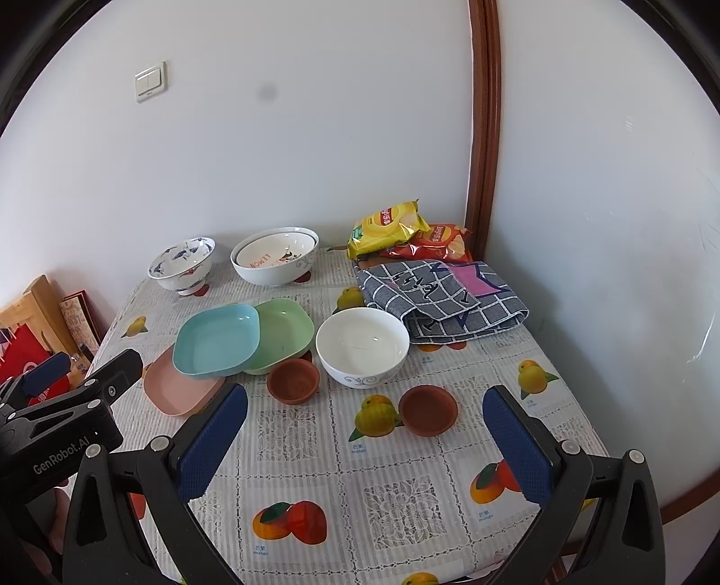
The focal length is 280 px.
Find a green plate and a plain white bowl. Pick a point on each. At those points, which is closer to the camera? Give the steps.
Green plate: at (285, 330), depth ≈ 45.5 cm
Plain white bowl: at (362, 346), depth ≈ 39.7 cm
Depths: 39.7 < 45.5
Closer to the camera: plain white bowl
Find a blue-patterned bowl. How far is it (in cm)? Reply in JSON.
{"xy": [182, 263], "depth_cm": 58.9}
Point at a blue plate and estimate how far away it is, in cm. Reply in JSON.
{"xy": [217, 339], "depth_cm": 39.6}
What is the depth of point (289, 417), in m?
0.333
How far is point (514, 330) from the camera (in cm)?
44.5
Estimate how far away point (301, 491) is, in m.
0.257
